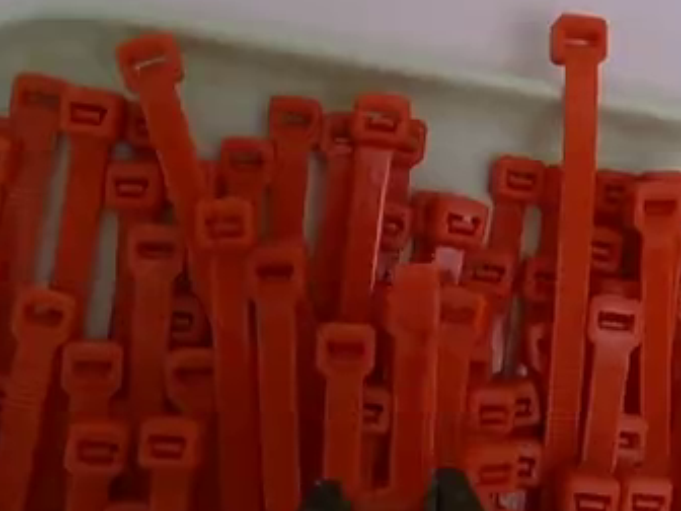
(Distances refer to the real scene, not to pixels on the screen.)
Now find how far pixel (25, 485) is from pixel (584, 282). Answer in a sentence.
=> The actual distance between pixel (584, 282) and pixel (25, 485) is close to 9.6 centimetres.
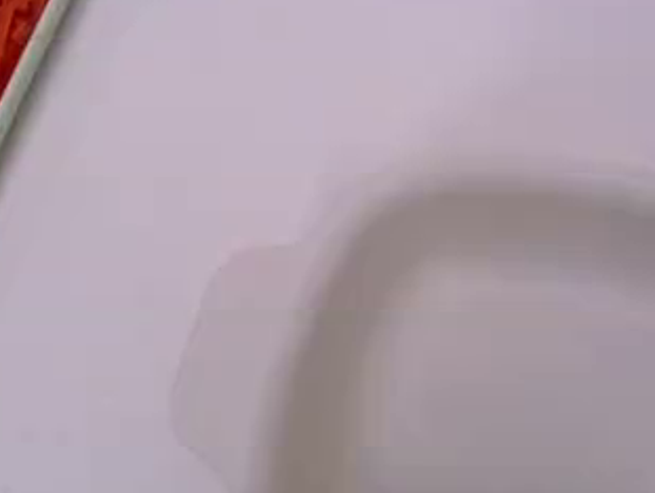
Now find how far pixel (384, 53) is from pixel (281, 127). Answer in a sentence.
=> The actual distance between pixel (281, 127) and pixel (384, 53) is close to 4.5 centimetres.
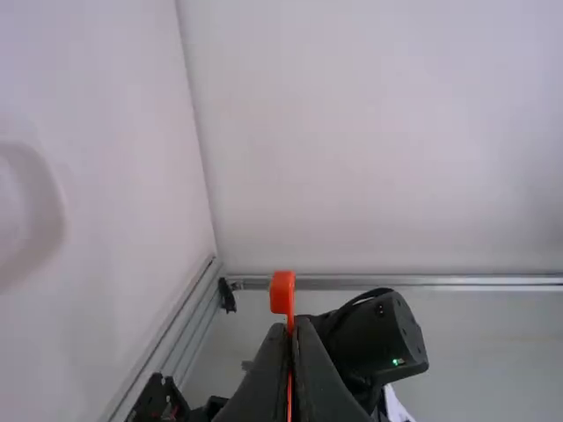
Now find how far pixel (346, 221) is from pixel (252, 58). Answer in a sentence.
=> The actual distance between pixel (252, 58) and pixel (346, 221) is close to 47.9 centimetres.
